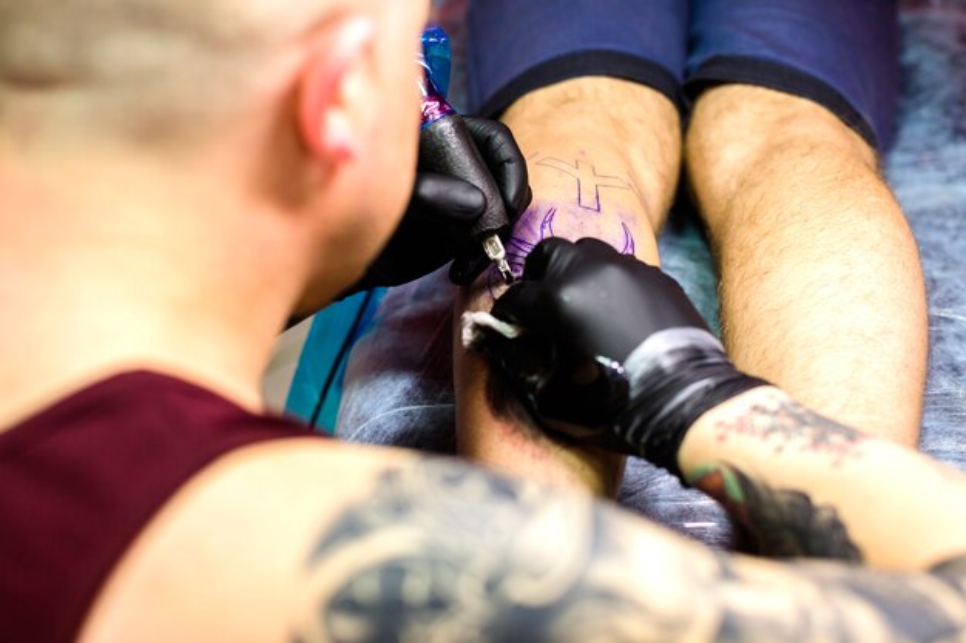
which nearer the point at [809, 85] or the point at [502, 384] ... The point at [502, 384].
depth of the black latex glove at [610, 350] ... 1.088 m.
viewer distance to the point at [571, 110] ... 1.401 m.
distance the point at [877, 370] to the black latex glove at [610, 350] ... 0.213 m.
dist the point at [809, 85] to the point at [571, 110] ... 0.213 m.
